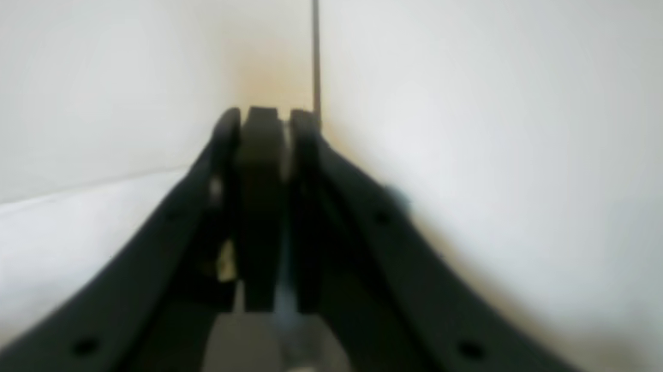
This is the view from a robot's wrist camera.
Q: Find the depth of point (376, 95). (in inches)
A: About 4.6 in
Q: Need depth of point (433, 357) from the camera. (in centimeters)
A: About 5.9 cm
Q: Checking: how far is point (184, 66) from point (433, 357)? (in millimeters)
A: About 94 mm
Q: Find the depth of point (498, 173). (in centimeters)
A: About 11.7 cm
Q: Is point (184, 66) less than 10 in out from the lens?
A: Yes
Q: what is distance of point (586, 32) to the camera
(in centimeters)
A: About 11.4 cm
